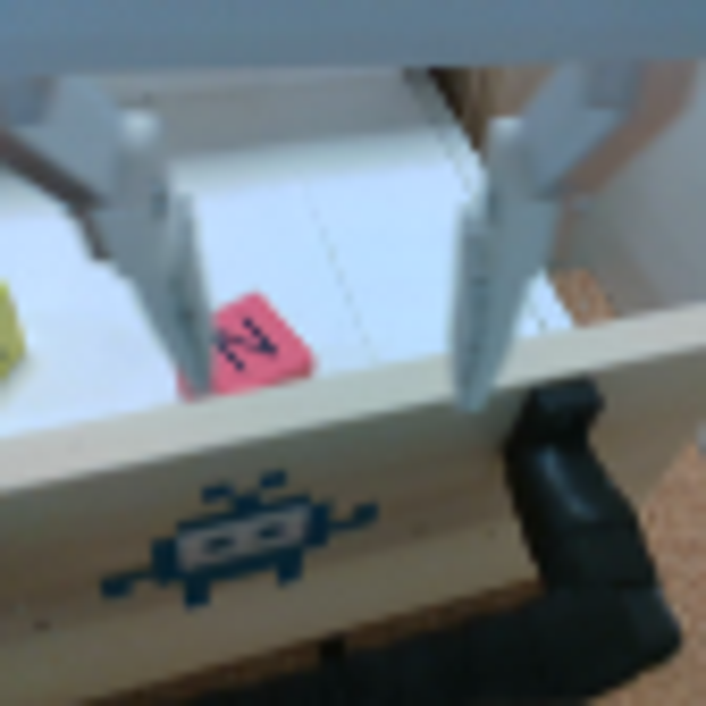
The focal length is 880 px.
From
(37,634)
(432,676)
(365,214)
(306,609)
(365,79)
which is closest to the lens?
(432,676)

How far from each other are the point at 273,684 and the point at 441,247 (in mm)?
212

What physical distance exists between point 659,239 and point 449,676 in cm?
31.5

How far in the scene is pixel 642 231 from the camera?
1.573 ft

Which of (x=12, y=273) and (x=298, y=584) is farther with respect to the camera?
(x=12, y=273)

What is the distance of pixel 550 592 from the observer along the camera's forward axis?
245 mm

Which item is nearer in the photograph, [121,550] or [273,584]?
[121,550]

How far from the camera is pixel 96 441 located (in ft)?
0.749

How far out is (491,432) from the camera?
27.5 cm

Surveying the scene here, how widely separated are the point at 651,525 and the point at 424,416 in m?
0.201

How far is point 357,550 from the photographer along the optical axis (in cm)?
31.2

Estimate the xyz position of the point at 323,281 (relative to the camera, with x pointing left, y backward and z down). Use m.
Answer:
(0.015, -0.360, -0.030)

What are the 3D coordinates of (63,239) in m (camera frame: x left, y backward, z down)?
(0.120, -0.356, -0.046)

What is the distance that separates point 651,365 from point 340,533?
0.114 m

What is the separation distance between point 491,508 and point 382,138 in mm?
188

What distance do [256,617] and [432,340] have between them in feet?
0.409

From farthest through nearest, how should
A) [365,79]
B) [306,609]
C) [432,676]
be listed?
1. [365,79]
2. [306,609]
3. [432,676]

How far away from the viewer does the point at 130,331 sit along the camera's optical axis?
13.12 inches

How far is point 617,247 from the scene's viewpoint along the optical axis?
50.4 centimetres

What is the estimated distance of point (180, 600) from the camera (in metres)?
0.298

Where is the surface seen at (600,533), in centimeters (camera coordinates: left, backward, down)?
(-6.8, -25.1, 5.1)

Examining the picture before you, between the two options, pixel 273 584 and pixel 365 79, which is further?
pixel 365 79

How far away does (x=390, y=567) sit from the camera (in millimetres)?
333
